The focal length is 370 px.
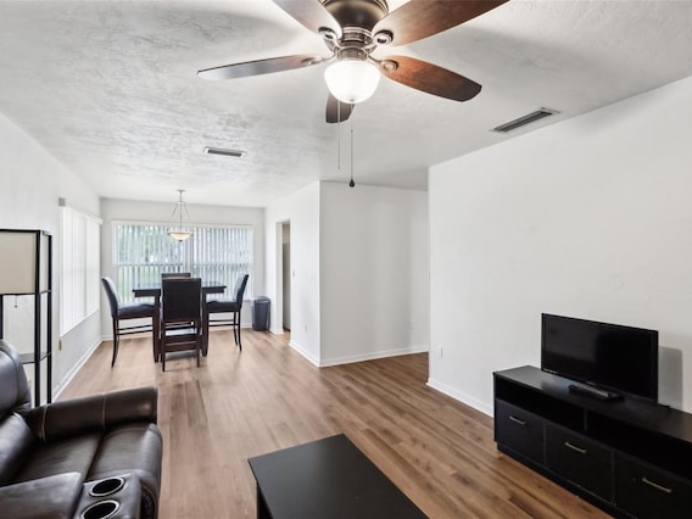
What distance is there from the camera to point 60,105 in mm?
2457

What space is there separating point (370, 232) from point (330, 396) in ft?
7.46

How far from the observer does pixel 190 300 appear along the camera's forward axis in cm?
488

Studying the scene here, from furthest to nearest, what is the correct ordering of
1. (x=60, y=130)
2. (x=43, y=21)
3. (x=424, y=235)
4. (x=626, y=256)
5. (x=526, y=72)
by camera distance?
(x=424, y=235) > (x=60, y=130) > (x=626, y=256) > (x=526, y=72) > (x=43, y=21)

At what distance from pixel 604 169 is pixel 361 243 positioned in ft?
9.95

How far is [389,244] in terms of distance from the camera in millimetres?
5192

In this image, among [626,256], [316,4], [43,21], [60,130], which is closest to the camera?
[316,4]

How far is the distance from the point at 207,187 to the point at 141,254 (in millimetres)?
2448

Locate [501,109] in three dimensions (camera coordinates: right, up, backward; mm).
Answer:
(1035, 1001, -2434)

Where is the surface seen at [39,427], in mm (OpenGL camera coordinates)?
(-1594, -872, -1970)

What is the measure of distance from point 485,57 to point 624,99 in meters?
1.15

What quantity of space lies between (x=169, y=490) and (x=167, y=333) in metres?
3.66

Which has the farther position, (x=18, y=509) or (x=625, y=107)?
(x=625, y=107)

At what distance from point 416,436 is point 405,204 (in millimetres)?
3290

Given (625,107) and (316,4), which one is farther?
(625,107)

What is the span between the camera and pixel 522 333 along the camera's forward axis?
3005 mm

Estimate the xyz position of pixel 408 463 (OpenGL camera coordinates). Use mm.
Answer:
(427, -1384, -2497)

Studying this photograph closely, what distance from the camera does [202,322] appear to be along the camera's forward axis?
5.29 meters

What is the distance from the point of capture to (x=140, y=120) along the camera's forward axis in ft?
8.76

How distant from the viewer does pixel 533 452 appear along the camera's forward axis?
2.39 meters

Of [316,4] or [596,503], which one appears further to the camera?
[596,503]

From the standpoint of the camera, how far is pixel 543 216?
2.83 m

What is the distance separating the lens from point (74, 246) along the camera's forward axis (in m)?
4.70
